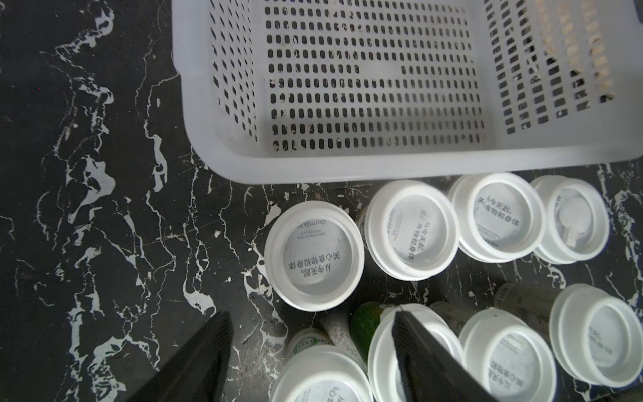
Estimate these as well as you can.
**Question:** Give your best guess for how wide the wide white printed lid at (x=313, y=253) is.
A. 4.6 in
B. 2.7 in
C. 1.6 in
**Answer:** B

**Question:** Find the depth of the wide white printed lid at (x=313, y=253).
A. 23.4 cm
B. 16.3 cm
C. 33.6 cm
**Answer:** B

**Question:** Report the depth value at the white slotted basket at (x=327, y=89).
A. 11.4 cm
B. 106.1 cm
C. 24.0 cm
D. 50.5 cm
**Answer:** C

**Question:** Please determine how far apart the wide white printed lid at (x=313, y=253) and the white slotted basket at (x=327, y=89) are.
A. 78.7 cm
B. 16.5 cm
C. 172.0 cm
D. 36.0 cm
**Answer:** B

